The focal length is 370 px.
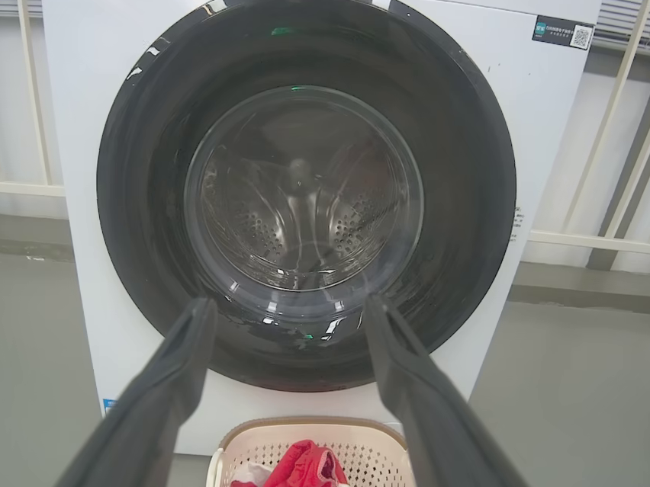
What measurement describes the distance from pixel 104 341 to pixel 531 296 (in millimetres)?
1475

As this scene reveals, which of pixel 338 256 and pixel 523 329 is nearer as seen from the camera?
pixel 338 256

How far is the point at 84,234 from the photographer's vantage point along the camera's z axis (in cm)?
47.1

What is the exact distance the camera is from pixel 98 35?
0.40 metres

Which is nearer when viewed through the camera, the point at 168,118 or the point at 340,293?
the point at 168,118

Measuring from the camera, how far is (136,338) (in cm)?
52.4

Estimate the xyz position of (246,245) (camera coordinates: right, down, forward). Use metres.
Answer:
(-0.113, 0.004, 0.530)

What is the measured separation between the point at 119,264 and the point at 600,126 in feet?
5.37

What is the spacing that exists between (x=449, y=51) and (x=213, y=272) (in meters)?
0.39

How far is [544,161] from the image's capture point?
486 mm

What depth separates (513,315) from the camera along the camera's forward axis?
4.445 ft

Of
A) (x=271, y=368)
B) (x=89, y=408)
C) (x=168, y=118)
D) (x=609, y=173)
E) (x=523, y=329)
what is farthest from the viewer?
(x=609, y=173)

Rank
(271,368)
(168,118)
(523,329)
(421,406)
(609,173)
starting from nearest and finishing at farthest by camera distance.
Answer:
(421,406) → (168,118) → (271,368) → (523,329) → (609,173)

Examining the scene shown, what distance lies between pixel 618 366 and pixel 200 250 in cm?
125.5

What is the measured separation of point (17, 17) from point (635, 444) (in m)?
2.17

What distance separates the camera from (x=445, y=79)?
402 millimetres

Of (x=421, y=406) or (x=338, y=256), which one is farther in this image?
(x=338, y=256)

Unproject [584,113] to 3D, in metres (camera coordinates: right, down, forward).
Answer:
(0.963, -0.484, 1.481)

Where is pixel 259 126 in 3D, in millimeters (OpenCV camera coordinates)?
(-80, -143, 461)

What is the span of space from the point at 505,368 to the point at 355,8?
99.9 centimetres

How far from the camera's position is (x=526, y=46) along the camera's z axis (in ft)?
1.45

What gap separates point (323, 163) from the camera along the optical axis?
1.591ft

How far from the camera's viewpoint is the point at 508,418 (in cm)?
85.5
